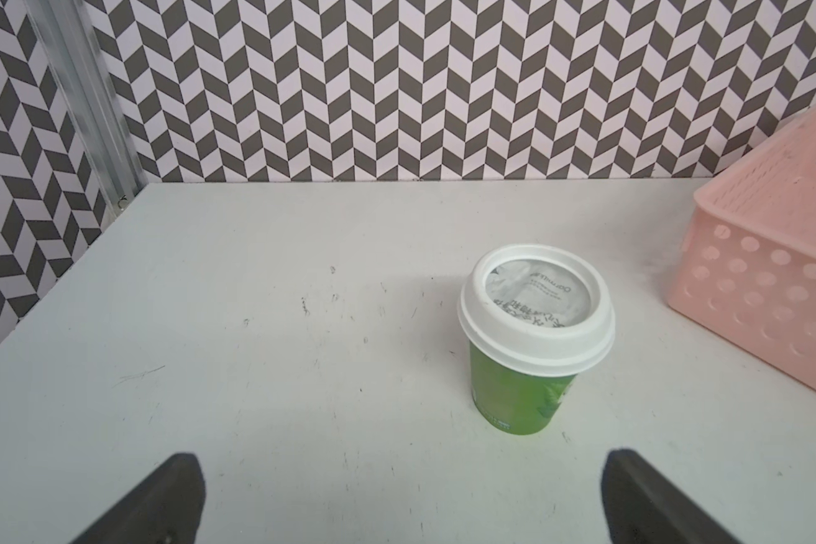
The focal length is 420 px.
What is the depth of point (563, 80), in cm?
43.2
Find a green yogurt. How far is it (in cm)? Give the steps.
Location: (524, 361)
Edge pixels: (470, 348), (616, 323)
Size in the image = sqrt((616 - 470)^2 + (348 - 323)^2) = 148 px
Physical size ≈ 6.5 cm
Depth = focal length * physical size / size in the image = 420 * 6.5 / 148 = 18.4 cm
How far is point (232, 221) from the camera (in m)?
0.388
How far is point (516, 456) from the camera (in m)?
0.214
